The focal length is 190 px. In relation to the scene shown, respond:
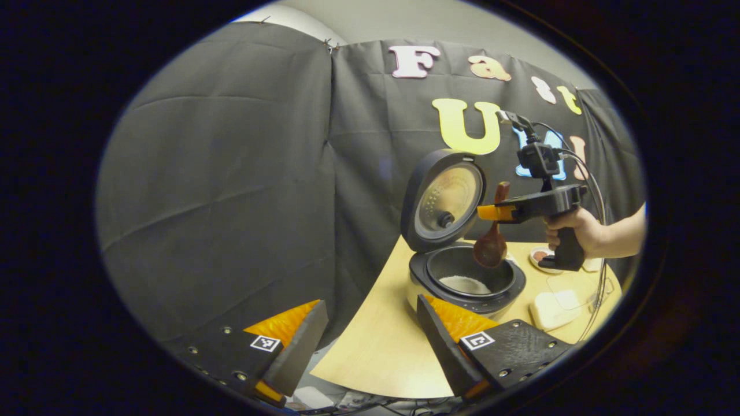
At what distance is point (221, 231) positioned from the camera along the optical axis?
427mm

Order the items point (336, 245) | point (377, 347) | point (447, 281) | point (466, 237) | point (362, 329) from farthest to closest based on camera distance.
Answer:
1. point (336, 245)
2. point (466, 237)
3. point (447, 281)
4. point (362, 329)
5. point (377, 347)

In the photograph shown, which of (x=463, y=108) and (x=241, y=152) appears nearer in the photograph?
(x=241, y=152)

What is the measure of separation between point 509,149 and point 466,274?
72.3cm

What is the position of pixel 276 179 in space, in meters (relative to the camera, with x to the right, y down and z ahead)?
(-0.348, -0.135, 0.604)

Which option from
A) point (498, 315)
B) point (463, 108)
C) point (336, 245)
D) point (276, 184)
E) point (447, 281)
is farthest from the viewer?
point (336, 245)

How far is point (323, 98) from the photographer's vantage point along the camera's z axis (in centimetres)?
73.5

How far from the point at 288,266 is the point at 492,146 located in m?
1.094

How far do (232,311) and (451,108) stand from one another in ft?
4.328

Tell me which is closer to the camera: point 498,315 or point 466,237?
point 498,315

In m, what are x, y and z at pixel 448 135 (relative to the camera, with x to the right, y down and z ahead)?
(0.359, -0.406, 0.735)

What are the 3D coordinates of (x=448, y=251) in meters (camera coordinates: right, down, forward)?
(0.200, 0.113, 0.438)

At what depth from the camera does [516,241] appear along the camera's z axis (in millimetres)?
784

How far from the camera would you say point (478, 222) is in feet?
2.701

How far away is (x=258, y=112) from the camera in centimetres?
48.1

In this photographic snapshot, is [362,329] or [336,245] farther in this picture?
[336,245]

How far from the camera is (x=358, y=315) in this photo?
1.353 feet

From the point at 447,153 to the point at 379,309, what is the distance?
45.4 centimetres

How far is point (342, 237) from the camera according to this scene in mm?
1001

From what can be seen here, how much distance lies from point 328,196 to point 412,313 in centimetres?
66.1

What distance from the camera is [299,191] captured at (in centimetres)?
70.4

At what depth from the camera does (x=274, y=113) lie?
1.772ft

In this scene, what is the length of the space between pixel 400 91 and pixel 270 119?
24.26 inches
